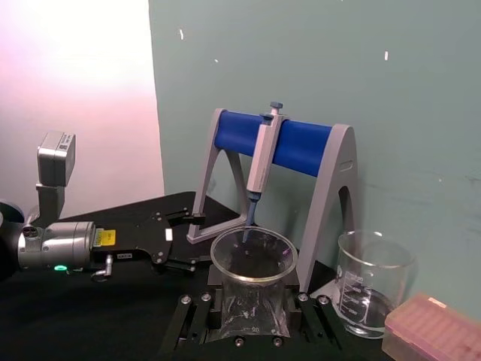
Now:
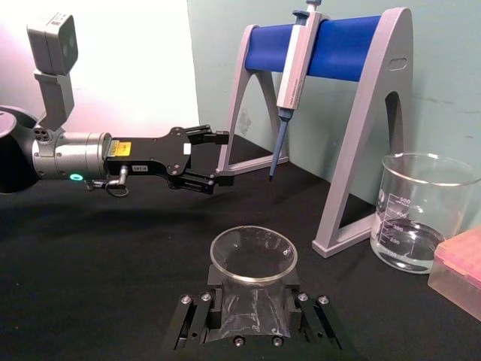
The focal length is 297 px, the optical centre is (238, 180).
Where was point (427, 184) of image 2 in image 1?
[374, 266]
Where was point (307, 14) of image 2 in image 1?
[272, 117]
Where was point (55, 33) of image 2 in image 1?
[64, 155]
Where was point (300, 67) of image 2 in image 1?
[266, 158]
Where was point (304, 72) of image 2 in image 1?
[270, 162]
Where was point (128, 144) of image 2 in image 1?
[113, 232]
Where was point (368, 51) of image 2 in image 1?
[323, 155]
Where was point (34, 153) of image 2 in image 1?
[20, 248]
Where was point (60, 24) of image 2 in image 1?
[67, 147]
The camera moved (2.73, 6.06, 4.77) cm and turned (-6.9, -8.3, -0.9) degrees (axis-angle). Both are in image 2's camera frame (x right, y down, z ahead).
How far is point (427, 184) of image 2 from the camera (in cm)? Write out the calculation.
Match in image 1: (374, 266)
Lens distortion: small
With the camera's turn undone = (374, 266) rotated by (6.9, 8.3, 0.9) degrees = (424, 236)
Shift in y = 236 - 184 = 52 px
Pixels from centre = 236 - 180 = 56 px
Depth = (focal length * move down - pixels from centre * move ahead) / shift = (297 * 6.06 - 56 * 4.77) / 52 = (1799.82 - 267.12) / 52 = 1532.7 / 52 = 29.5 cm
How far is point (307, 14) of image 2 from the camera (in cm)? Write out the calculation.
Match in image 1: (272, 117)
Lens distortion: small
With the camera's turn undone = (272, 117) rotated by (6.9, 8.3, 0.9) degrees = (320, 77)
Shift in y = 77 - 14 = 63 px
Pixels from centre = 77 - 180 = -103 px
Depth = (focal length * move down - pixels from centre * move ahead) / shift = (297 * 6.06 - (-103) * 4.77) / 63 = (1799.82 - (-491.31)) / 63 = 2291.13 / 63 = 36.4 cm
